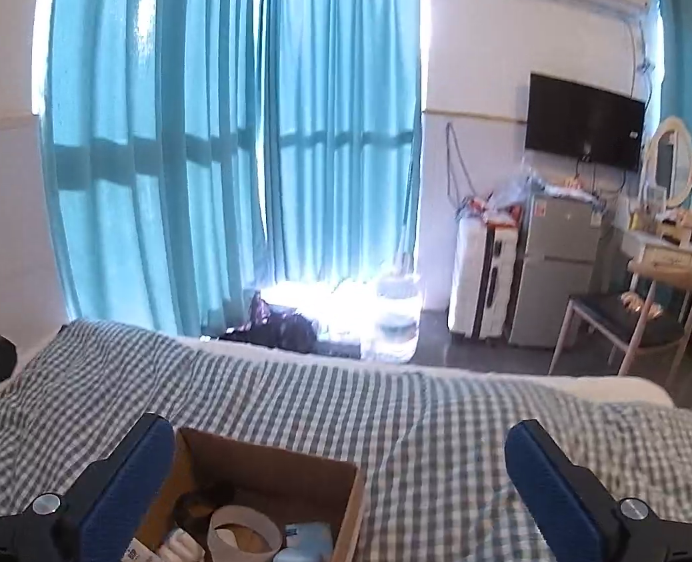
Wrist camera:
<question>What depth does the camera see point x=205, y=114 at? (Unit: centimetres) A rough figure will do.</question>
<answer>~162 cm</answer>
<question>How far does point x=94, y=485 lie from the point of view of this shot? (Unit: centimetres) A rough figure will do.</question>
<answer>~7 cm</answer>
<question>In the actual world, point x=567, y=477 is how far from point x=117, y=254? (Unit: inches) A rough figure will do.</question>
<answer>~56 in</answer>
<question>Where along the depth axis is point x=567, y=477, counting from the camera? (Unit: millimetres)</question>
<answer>~74 mm</answer>
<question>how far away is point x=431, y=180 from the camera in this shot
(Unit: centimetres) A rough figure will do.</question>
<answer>~223 cm</answer>
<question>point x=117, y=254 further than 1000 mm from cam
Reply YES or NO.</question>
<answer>YES</answer>
